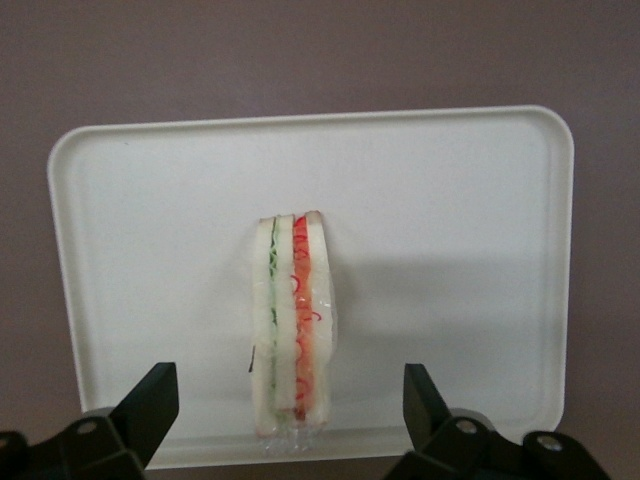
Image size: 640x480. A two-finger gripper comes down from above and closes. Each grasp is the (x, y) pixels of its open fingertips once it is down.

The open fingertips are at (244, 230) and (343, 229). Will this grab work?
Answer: No

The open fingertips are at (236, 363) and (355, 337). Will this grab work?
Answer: Yes

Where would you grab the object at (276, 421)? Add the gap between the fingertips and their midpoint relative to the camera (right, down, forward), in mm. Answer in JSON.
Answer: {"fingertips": [[236, 343], [352, 337]], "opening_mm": 71, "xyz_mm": [-17, 58, 238]}

